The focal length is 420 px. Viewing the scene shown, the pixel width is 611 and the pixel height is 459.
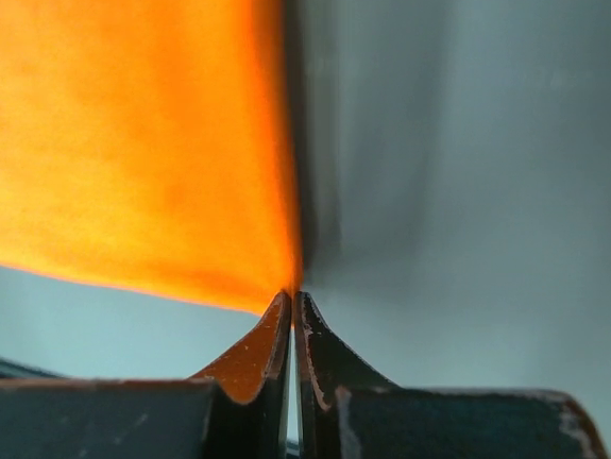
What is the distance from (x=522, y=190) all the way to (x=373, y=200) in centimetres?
4.3

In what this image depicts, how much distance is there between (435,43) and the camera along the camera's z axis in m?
0.109

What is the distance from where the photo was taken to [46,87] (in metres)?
0.143

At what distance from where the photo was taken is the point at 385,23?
0.361 feet

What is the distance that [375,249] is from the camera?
0.472ft

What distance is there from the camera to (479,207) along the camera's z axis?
126 millimetres

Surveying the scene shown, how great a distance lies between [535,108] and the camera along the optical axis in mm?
109

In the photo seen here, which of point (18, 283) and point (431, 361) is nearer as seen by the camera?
point (431, 361)

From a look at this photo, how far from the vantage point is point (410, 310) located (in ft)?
0.498

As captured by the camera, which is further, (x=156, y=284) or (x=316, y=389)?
(x=156, y=284)

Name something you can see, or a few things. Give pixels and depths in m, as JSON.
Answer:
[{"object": "cloth", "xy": [123, 133], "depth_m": 0.144}]

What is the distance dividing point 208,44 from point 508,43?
0.080m

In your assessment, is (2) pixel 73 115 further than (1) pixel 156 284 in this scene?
No

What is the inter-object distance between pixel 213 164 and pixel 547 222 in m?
0.106

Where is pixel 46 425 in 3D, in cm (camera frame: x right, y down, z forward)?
(-2.0, 1.5, 3.1)

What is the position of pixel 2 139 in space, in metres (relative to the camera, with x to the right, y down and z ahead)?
(-0.117, -0.035, 0.160)

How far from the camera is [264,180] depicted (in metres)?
0.139

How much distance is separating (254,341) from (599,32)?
0.108 metres
